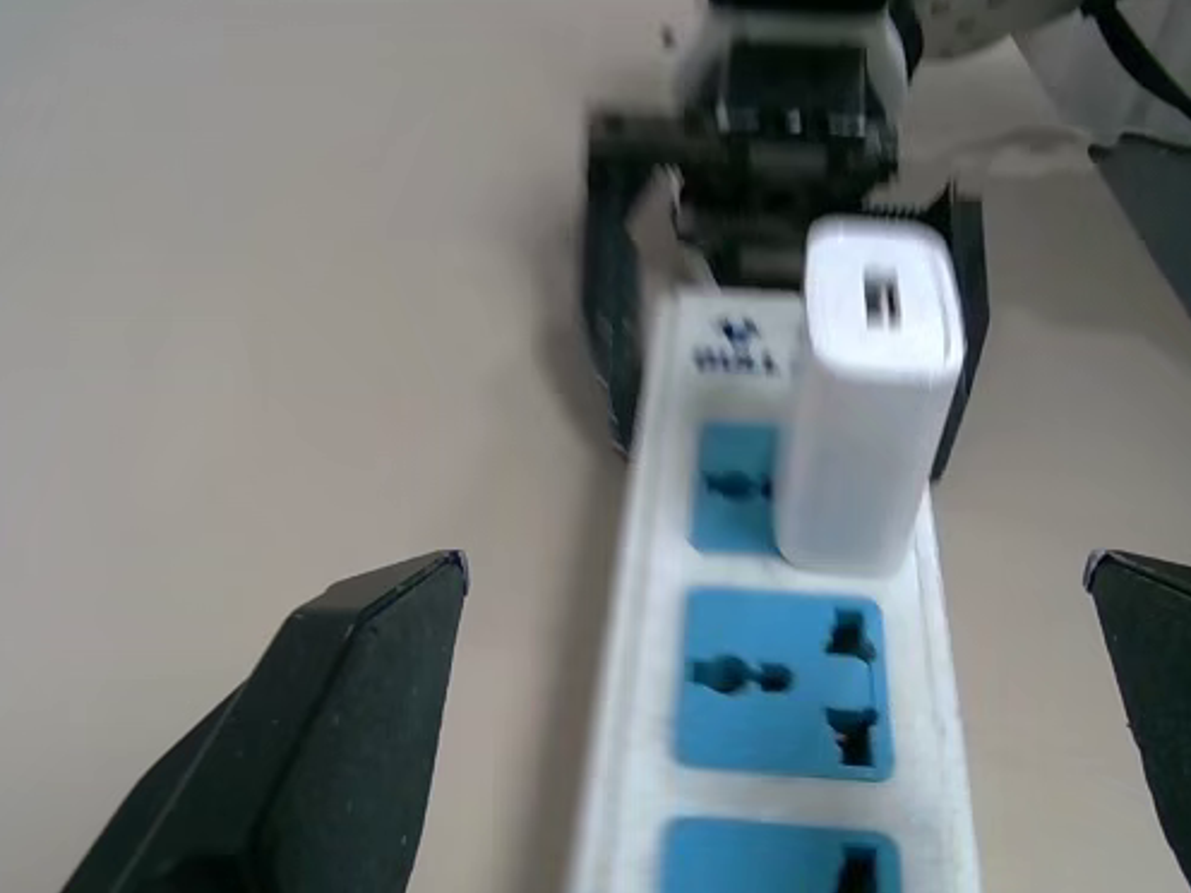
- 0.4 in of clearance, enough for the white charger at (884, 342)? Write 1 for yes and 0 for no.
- 0
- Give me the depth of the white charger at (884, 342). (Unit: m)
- Roughly 0.137 m
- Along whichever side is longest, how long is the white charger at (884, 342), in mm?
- Roughly 58 mm
